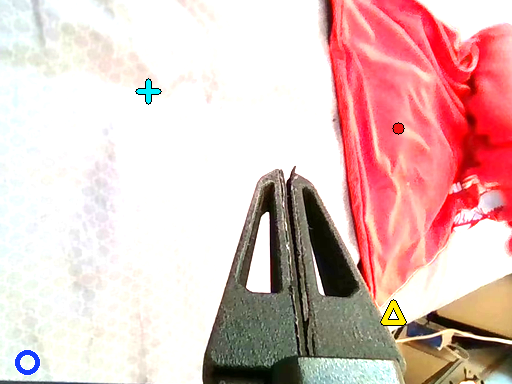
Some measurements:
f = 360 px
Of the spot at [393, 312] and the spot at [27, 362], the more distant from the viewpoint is the spot at [393, 312].
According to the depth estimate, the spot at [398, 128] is 343 mm from the camera.
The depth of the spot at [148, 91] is 197 mm.
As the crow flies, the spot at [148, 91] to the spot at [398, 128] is 241 mm.
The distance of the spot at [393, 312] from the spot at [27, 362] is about 366 mm.
